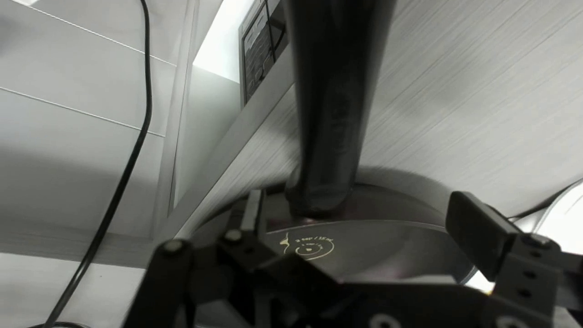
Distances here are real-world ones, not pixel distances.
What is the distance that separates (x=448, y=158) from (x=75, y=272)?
1.280 ft

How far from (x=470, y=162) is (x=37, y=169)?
48.6 cm

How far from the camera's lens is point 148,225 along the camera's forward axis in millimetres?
454

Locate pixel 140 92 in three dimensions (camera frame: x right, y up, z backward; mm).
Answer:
(-267, 126, -592)

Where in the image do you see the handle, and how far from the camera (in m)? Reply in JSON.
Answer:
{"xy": [332, 113], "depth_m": 0.109}

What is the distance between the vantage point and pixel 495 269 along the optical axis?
5.04 inches

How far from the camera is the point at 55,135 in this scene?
0.456m

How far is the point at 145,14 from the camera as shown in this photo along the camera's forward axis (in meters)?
0.730

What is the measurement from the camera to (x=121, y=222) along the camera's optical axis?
43.3 cm

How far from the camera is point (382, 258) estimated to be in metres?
0.400

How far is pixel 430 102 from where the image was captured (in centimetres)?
22.3

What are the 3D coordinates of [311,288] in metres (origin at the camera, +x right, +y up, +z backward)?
(0.005, -0.032, -0.085)

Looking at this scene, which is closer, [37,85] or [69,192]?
[69,192]

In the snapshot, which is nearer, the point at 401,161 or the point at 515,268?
the point at 515,268

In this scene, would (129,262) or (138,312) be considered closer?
(138,312)

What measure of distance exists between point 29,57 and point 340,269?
550 millimetres

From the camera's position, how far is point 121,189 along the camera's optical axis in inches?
15.76

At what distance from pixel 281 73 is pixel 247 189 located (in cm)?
11.3
